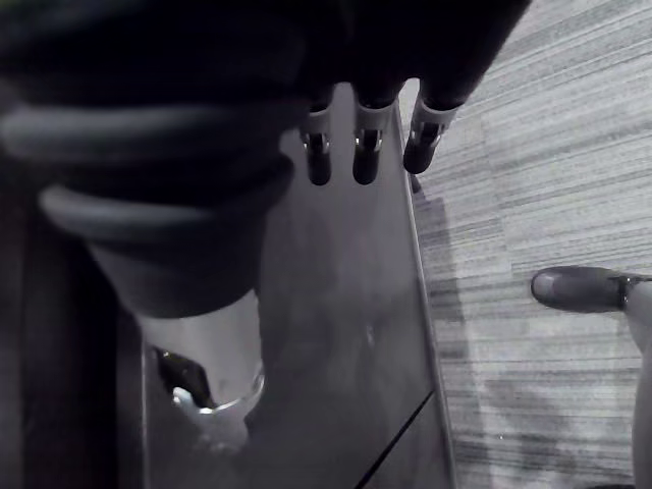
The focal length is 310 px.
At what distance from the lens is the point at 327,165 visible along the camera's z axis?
0.167 m

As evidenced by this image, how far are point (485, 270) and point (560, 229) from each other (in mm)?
137

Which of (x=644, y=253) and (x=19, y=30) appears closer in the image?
(x=19, y=30)

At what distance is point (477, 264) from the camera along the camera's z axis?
1.953 ft

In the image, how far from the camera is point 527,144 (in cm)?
56.6

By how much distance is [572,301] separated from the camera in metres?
0.477

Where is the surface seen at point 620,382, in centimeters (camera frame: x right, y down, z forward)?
(48.6, 20.2, 47.8)

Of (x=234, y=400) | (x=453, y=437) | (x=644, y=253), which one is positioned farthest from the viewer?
(x=453, y=437)

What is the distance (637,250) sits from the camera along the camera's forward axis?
48.1 cm

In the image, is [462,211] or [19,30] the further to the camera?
[462,211]

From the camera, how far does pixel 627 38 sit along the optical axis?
50.4 centimetres

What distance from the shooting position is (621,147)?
500 mm

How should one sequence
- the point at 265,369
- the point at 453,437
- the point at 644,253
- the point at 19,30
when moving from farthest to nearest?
the point at 453,437, the point at 644,253, the point at 265,369, the point at 19,30

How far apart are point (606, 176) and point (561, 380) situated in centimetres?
35.0

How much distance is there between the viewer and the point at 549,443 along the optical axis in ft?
1.669

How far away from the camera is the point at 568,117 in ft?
1.768

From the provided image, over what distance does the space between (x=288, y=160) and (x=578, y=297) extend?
1.904 feet

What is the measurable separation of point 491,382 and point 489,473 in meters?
0.159

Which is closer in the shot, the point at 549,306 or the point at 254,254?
the point at 254,254

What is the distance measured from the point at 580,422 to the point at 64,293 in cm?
70.0

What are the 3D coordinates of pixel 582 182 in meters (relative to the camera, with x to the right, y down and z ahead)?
(0.454, -0.125, 0.520)

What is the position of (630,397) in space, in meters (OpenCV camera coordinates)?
(0.494, 0.224, 0.470)

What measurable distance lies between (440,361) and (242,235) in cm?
64.0
